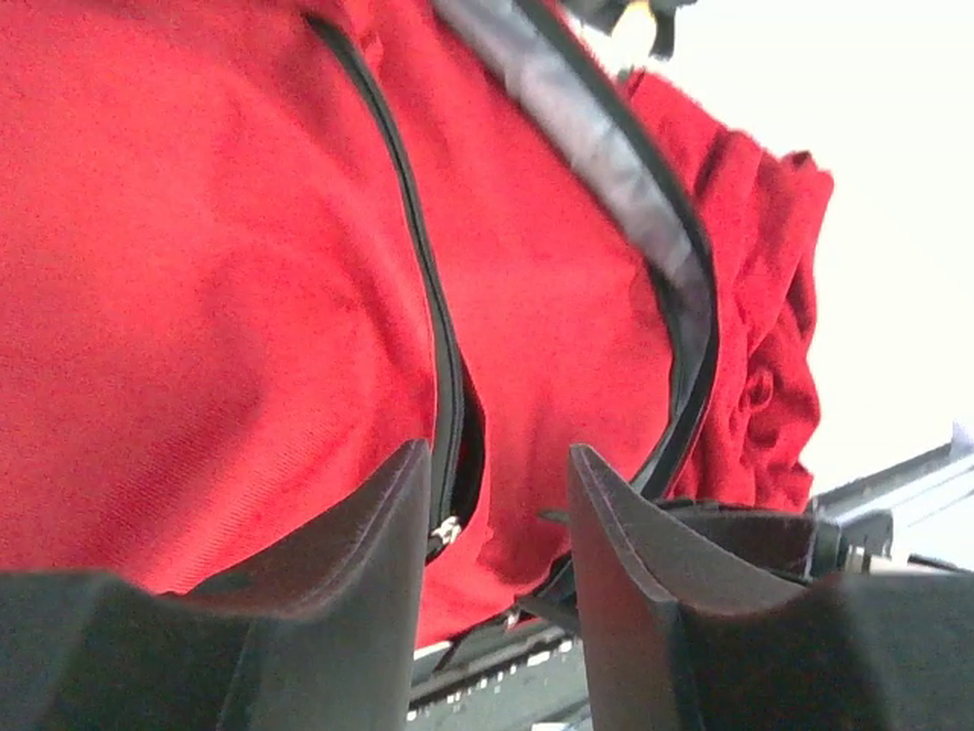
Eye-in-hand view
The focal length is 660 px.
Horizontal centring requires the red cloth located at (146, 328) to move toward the right.
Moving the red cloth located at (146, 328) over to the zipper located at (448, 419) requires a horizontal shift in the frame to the right.
